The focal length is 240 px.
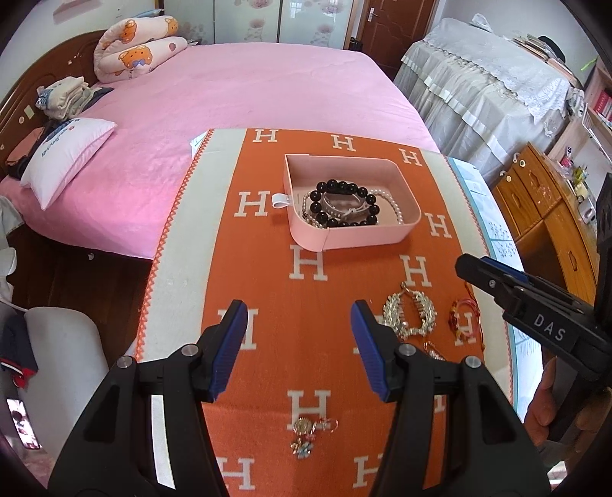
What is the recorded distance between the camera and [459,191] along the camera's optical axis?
0.40 meters

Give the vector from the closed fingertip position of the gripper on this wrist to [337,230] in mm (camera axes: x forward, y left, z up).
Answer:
(130, -42, 47)

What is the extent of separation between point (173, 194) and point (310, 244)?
39.5cm

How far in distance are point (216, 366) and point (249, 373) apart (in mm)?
169

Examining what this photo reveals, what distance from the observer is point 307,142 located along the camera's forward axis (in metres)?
0.41

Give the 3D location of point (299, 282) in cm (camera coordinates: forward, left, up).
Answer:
(27.1, 0.0, -4.7)

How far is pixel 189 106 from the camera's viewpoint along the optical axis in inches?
27.51

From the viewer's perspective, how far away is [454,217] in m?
0.36

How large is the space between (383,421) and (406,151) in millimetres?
489

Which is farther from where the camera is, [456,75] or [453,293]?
[456,75]

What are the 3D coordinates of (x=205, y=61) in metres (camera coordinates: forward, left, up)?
(1.019, 0.568, 1.084)

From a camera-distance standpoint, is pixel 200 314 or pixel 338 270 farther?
pixel 338 270

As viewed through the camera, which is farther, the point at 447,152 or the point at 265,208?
the point at 447,152

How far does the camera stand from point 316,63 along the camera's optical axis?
3.499ft

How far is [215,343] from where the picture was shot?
8.0cm

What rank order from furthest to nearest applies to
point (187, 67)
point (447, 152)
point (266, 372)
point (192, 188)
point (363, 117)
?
point (447, 152), point (187, 67), point (363, 117), point (192, 188), point (266, 372)

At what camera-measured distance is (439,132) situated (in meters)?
1.33

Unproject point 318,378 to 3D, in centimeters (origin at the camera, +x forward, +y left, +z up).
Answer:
(21.5, -1.9, -14.2)

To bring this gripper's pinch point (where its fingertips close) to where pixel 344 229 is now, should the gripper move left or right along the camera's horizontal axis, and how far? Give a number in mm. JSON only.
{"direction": "right", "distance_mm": 50}

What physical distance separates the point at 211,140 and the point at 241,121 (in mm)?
325

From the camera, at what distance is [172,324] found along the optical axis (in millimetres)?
224

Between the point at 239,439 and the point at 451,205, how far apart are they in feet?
1.59

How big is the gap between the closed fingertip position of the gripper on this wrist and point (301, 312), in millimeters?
129

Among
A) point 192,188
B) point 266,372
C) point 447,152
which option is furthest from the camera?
point 447,152

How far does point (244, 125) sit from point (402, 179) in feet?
1.72

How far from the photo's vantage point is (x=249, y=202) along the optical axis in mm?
325

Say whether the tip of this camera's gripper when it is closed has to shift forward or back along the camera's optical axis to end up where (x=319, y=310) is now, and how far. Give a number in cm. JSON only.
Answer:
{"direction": "forward", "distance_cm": 12.5}
